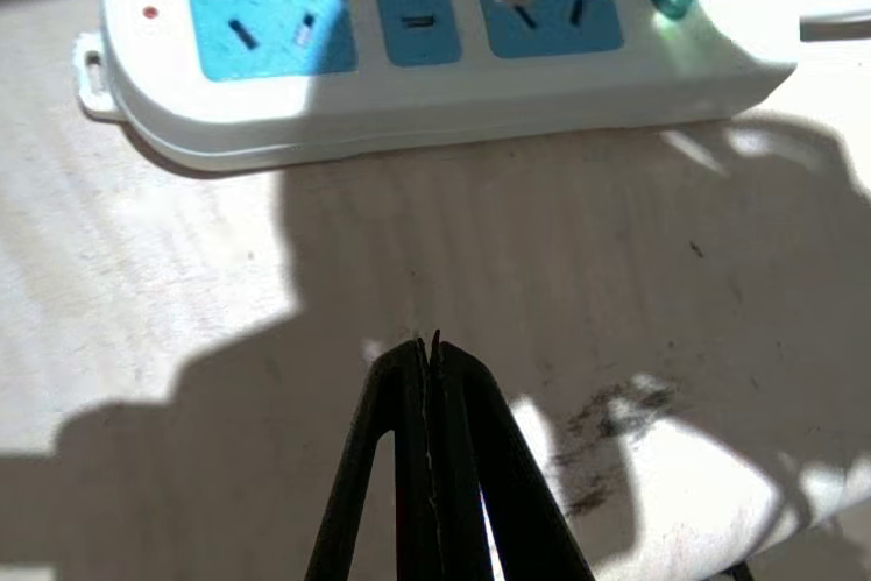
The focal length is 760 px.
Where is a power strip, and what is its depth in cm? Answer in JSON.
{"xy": [268, 65], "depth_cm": 18.3}
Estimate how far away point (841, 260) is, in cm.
26.3
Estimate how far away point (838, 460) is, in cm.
25.3
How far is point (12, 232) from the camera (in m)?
0.189
